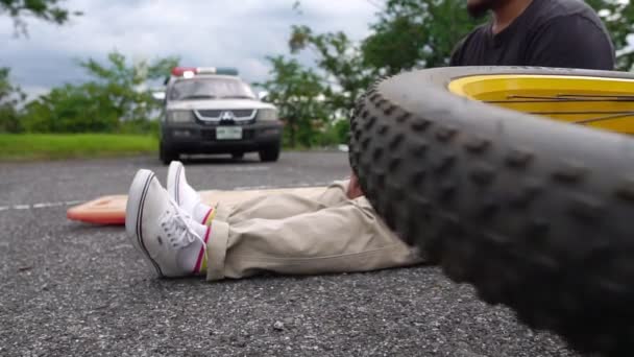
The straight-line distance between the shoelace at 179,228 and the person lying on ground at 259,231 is 0.2m.
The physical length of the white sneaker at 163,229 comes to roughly 0.3m.
